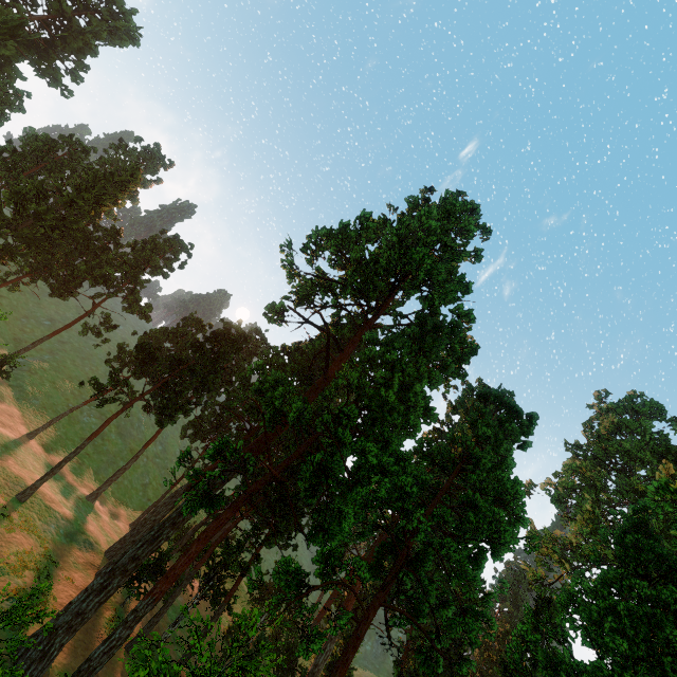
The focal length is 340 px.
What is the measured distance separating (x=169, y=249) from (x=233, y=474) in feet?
137

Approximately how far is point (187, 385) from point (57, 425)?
1065 inches

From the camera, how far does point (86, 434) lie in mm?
51281

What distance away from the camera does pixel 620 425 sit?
48344 millimetres

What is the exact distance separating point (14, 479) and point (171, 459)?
41.8 meters

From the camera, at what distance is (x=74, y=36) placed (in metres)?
62.0

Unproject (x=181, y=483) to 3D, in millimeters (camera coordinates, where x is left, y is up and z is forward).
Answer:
(30860, -28574, 66500)

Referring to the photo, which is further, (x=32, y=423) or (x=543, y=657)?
(x=32, y=423)

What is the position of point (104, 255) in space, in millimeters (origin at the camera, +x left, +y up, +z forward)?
(34047, 12066, 49188)

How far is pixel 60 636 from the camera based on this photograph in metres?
17.9

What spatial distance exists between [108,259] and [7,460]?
26.8m

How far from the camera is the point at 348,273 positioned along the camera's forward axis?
26.9 meters

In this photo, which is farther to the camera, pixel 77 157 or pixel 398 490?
pixel 77 157

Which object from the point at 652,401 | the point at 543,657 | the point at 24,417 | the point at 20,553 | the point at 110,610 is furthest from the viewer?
the point at 652,401

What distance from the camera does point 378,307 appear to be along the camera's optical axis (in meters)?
32.6

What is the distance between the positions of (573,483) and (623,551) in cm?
3655

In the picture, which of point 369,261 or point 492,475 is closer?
point 492,475

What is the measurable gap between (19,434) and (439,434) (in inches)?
1918

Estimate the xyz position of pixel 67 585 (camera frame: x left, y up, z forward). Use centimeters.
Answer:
(2024, -1842, 2525)

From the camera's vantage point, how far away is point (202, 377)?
3678 cm

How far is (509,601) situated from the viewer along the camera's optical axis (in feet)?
226

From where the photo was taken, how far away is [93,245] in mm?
48344

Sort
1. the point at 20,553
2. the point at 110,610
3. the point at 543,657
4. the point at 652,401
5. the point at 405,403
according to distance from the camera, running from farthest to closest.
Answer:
the point at 652,401
the point at 110,610
the point at 20,553
the point at 405,403
the point at 543,657
